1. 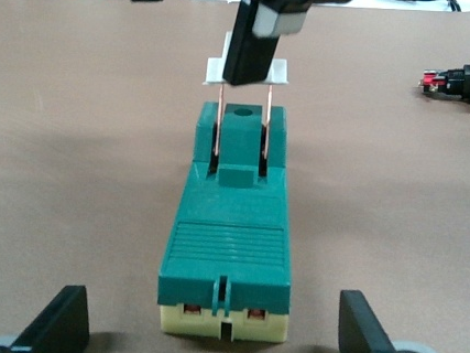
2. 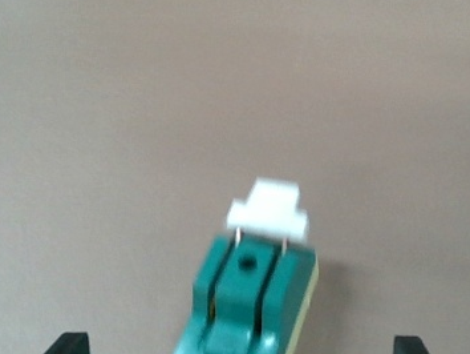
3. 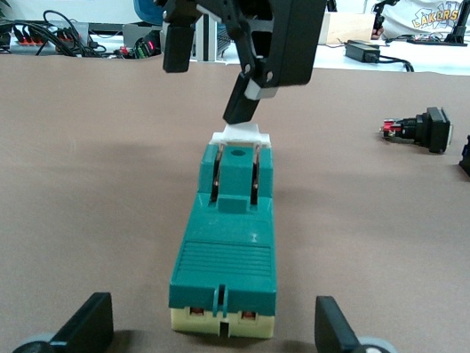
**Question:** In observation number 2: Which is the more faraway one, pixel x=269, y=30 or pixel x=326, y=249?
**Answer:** pixel x=269, y=30

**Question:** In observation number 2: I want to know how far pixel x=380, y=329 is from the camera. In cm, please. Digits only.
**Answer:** 24

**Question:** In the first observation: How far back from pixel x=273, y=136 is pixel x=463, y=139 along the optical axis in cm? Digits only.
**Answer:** 10

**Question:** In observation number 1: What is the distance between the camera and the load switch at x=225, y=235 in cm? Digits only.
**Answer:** 15

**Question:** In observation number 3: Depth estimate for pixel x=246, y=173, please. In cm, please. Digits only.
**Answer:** 19

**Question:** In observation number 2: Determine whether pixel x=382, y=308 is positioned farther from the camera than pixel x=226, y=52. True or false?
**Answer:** false

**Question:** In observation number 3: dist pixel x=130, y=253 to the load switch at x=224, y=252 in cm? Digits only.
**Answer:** 7

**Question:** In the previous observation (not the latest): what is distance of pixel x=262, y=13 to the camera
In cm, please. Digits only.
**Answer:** 44

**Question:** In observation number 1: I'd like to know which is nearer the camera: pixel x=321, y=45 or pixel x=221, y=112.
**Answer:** pixel x=221, y=112

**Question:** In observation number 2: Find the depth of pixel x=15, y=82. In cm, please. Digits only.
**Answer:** 43

